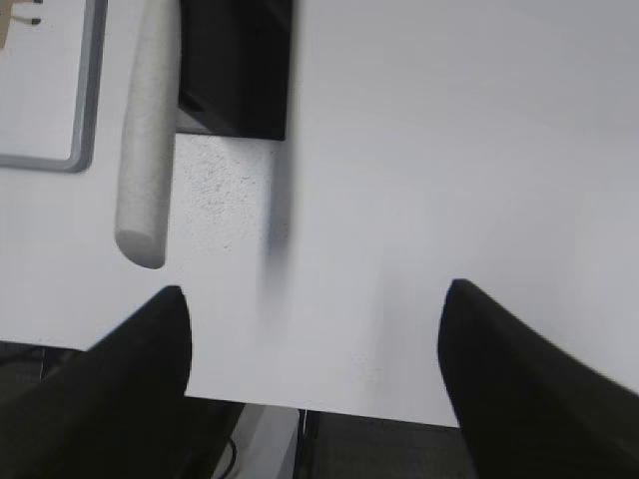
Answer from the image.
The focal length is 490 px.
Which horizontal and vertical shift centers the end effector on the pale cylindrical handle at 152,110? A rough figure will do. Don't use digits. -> left sixty-four millimetres, up thirty-two millimetres
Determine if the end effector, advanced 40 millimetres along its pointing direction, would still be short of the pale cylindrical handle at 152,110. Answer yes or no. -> yes
